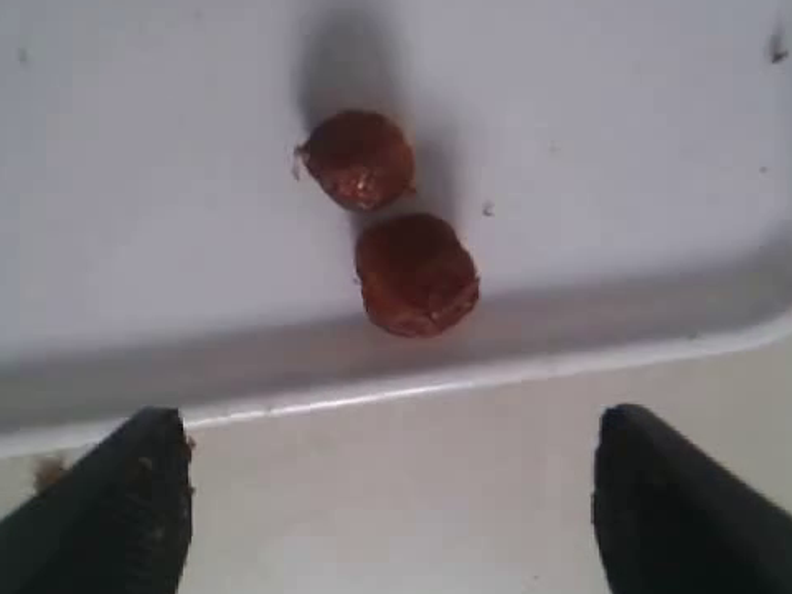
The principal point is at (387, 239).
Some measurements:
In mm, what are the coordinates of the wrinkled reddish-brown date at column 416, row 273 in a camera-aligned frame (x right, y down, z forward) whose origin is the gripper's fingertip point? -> (5, -27, 51)
